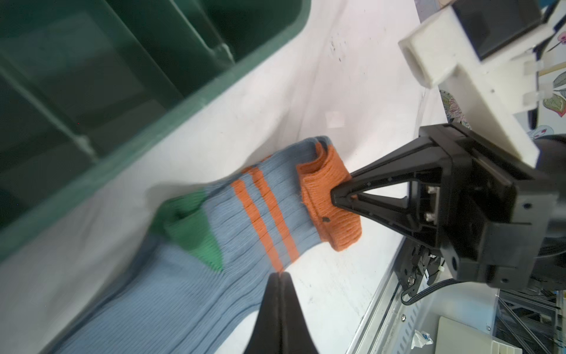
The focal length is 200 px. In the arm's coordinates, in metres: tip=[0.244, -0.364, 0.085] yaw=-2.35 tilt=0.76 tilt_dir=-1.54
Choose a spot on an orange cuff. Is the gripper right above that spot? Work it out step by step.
Orange cuff: at (323, 173)
Spot straight below the gripper: (232, 251)
Error right in the picture: about 0.056 m
Error up in the picture: about 0.053 m
Picture right, in the arm's axes = (cos(yaw), sin(yaw)) = (cos(-2.35), sin(-2.35)) = (-0.703, -0.711)
Picture up, in the arm's axes = (-sin(yaw), cos(yaw)) = (0.711, -0.703)
Move = error right * picture right + error up * picture up = 0.056 * (-0.703, -0.711) + 0.053 * (0.711, -0.703) = (-0.002, -0.077) m
Target = tip + move = (0.244, -0.364) + (-0.002, -0.077) = (0.242, -0.441) m
Distance to move = sqrt((-0.002)^2 + (-0.077)^2) = 0.077 m
Lined up (within 0.02 m)? 0.077 >= 0.02, so no
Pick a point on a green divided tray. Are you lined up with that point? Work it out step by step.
Green divided tray: at (101, 64)
Spot straight below the gripper: (232, 251)
Error right in the picture: about -0.077 m
Error up in the picture: about 0.111 m
Picture right, in the arm's axes = (cos(yaw), sin(yaw)) = (cos(-2.35), sin(-2.35)) = (-0.703, -0.711)
Picture up, in the arm's axes = (-sin(yaw), cos(yaw)) = (0.711, -0.703)
Move = error right * picture right + error up * picture up = -0.077 * (-0.703, -0.711) + 0.111 * (0.711, -0.703) = (0.133, -0.023) m
Target = tip + move = (0.244, -0.364) + (0.133, -0.023) = (0.377, -0.387) m
Distance to move = sqrt(0.133^2 + (-0.023)^2) = 0.135 m
Lined up (within 0.02 m)? 0.135 >= 0.02, so no
